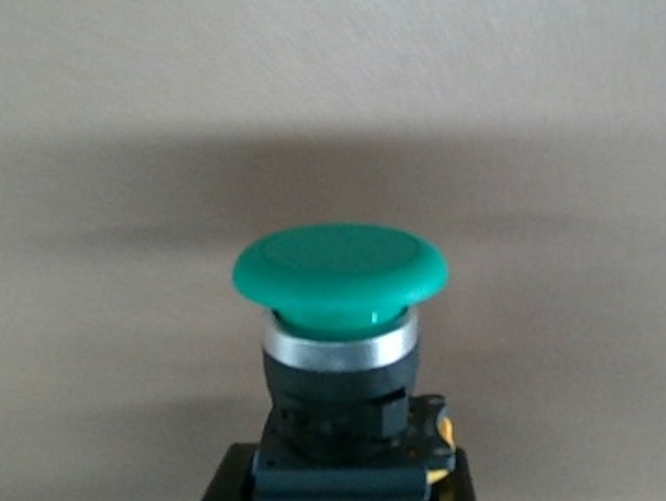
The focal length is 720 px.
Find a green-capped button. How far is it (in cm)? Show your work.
Location: (339, 280)
Endpoints: (233, 282), (445, 282)
Size in pixels = 445 - 233 = 212 px
Actual size ≈ 3.9 cm
Distance = focal length · actual size / size in pixels = 720 · 3.9 / 212 = 13.2 cm
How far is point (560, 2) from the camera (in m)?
0.18
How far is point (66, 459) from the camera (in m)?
0.20
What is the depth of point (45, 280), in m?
0.19
